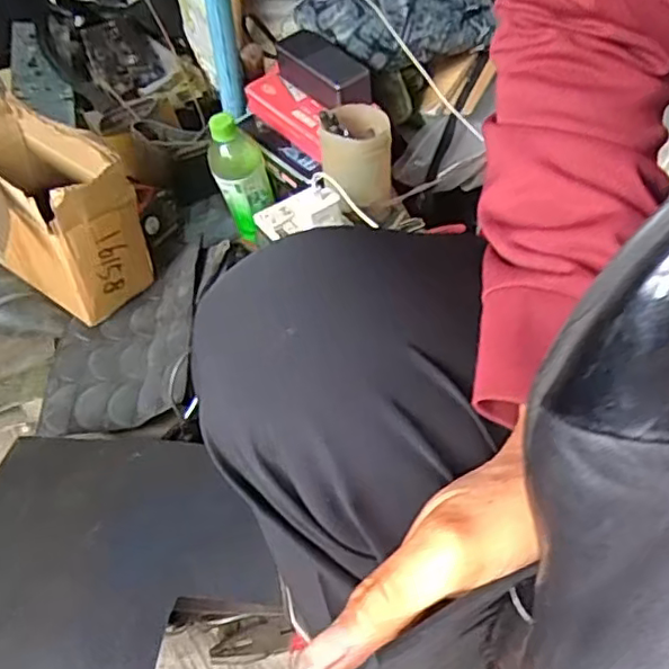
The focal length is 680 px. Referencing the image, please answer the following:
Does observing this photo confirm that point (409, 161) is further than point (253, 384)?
Yes

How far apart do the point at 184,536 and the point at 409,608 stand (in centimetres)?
43.7

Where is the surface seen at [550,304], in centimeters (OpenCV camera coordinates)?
(8.4, -1.2, 25.8)

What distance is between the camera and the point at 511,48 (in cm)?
31.2

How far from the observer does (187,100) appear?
103.5 centimetres

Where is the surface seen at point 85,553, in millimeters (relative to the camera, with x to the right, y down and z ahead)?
(-208, 184, 601)

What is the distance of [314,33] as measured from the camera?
80.7 centimetres

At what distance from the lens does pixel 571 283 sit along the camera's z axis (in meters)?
0.258

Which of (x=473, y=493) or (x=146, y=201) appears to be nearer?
(x=473, y=493)

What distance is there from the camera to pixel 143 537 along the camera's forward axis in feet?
2.017

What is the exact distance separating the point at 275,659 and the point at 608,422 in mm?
557

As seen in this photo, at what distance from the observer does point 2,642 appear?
556mm

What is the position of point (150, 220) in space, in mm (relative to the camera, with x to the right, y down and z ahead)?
(-235, -149, 904)

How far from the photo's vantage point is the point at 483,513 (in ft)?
0.745

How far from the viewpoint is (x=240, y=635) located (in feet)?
2.050

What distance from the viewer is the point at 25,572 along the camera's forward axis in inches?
23.08

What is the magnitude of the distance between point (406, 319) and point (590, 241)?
0.083 metres

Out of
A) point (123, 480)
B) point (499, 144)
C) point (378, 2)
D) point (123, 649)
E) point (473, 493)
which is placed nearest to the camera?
point (473, 493)

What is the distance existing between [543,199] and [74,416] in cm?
60.2

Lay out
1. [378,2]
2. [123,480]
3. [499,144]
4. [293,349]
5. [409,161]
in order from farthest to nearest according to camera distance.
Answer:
[409,161] > [378,2] > [123,480] > [499,144] > [293,349]

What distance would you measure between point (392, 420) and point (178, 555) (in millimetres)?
416

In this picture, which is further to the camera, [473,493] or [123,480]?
[123,480]

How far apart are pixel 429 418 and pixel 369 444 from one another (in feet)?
0.085
